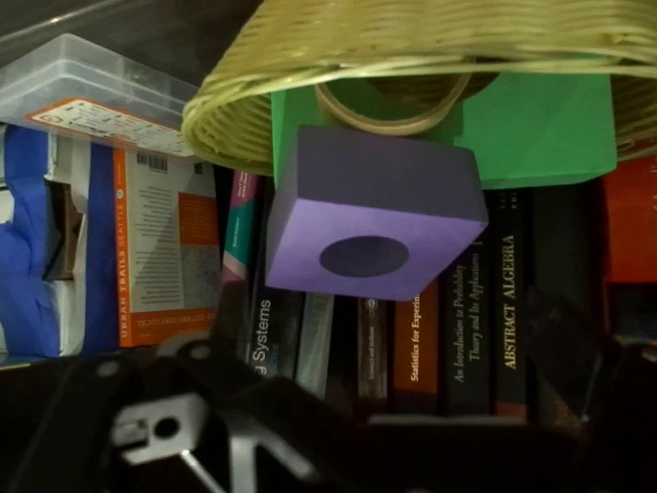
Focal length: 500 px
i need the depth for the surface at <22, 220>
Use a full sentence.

Relative to the camera, the surface at <22, 220> sits at a depth of 36.3 centimetres.

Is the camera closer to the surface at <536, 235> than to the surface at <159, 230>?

Yep

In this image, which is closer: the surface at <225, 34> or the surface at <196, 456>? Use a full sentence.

Between the surface at <225, 34> and the surface at <196, 456>, the lens is nearest to the surface at <196, 456>.

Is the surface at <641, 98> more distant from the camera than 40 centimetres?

Nope

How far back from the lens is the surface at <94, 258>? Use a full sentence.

The estimated depth of the surface at <94, 258> from the camera is 37.4 centimetres.

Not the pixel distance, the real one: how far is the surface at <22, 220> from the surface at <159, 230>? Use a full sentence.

The distance from the surface at <22, 220> to the surface at <159, 230> is 10.0 centimetres.

